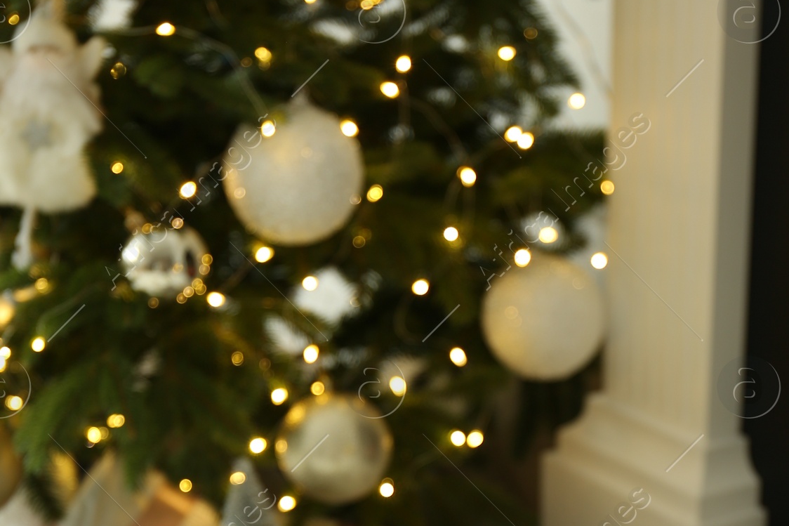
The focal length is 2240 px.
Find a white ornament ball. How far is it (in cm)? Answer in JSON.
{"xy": [293, 177], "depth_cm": 149.7}
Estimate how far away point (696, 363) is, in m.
1.742
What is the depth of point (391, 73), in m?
1.666
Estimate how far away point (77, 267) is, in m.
1.536
